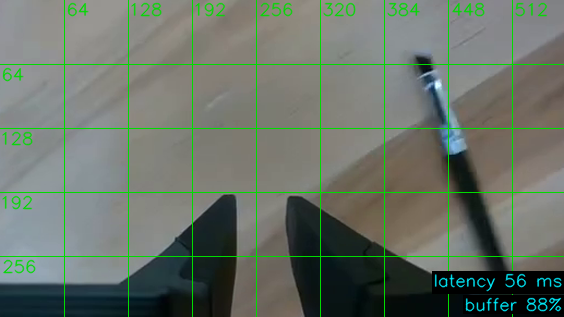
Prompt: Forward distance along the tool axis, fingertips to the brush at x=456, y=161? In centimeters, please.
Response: About 2.3 cm, forward only.

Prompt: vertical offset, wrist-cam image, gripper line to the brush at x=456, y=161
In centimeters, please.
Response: 0.9 cm up in the wrist view.

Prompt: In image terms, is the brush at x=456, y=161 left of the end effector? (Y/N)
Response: N

